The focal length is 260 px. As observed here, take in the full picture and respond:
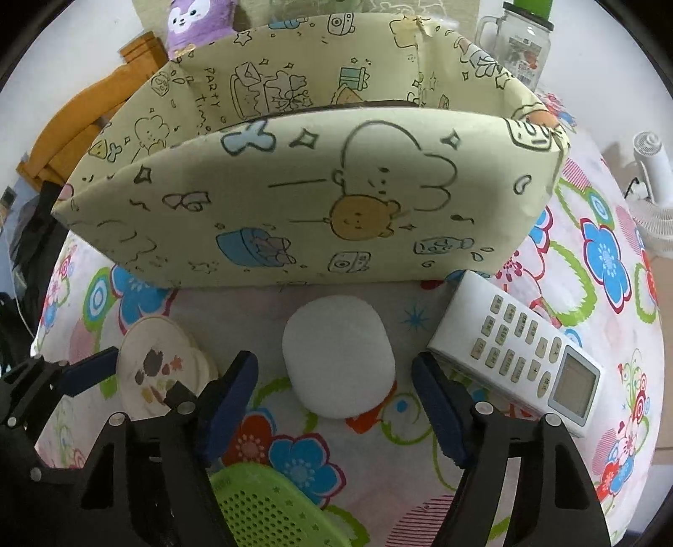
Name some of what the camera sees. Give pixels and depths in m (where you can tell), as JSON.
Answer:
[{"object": "table", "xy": [506, 484]}, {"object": "cartoon-print box", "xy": [319, 202], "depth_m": 0.067}]

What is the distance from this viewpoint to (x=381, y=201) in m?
0.07

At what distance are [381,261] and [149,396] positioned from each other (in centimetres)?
15.1

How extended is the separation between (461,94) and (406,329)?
0.12 m

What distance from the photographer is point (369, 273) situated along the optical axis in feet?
0.39

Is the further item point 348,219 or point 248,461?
point 248,461

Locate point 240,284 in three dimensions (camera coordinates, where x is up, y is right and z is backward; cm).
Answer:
(0.2, -4.9, -13.0)

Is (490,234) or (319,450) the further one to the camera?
(319,450)

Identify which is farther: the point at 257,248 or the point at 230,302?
the point at 230,302

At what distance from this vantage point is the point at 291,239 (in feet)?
0.28

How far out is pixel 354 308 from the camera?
0.379ft

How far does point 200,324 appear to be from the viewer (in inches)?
5.40

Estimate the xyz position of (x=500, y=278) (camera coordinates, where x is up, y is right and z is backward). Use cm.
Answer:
(0.6, 9.8, -13.1)

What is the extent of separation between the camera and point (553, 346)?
9.5cm

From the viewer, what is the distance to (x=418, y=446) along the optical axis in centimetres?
10.5

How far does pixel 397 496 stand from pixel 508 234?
0.425ft

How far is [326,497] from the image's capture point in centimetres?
9.9

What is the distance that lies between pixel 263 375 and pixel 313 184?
10.0 cm
